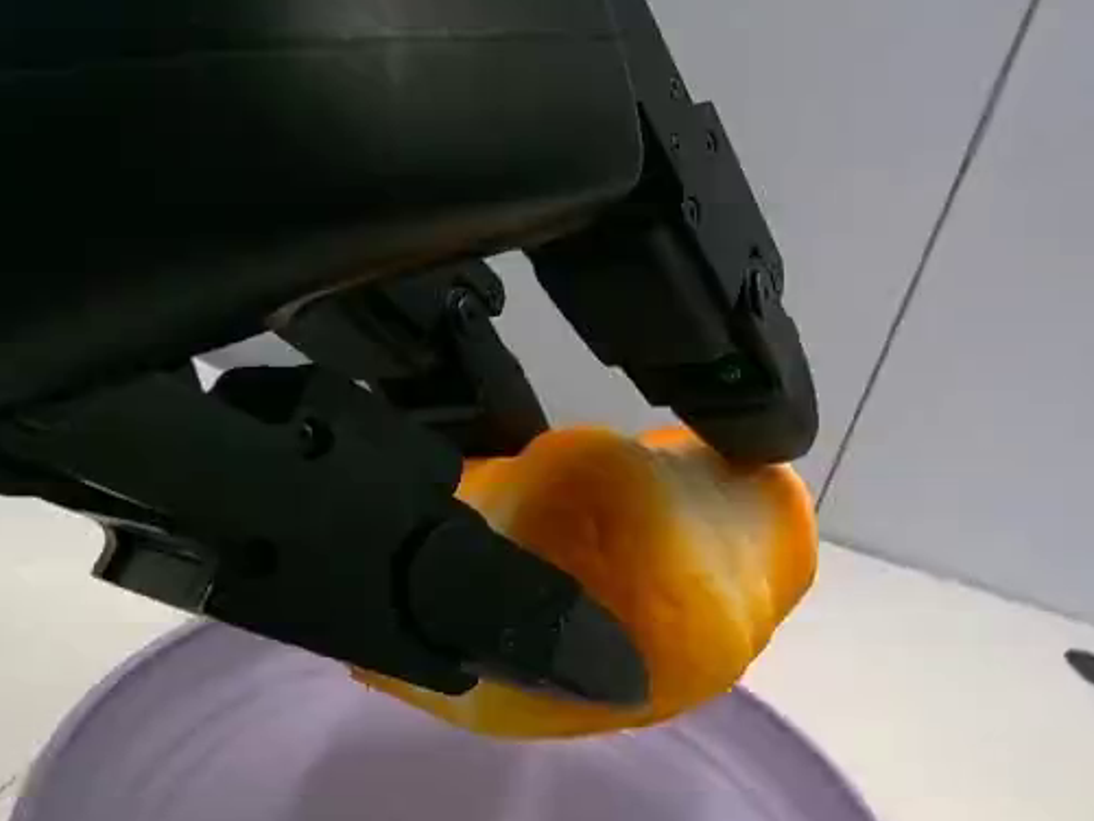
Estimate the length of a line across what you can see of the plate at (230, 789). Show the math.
True span ~ 19.9 cm
Edges: (29, 780), (841, 780)
Span in the image = 841 - 29 = 812 px
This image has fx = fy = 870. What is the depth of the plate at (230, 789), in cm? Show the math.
Distance from the camera = focal length * true span / span in the image = 870 * 19.9 / 812 = 21.3 cm
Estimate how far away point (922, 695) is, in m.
0.369
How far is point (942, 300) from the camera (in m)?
0.481
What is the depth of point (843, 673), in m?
0.366
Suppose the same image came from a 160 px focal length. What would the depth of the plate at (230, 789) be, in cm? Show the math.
Distance from the camera = focal length * true span / span in the image = 160 * 19.9 / 812 = 3.9 cm
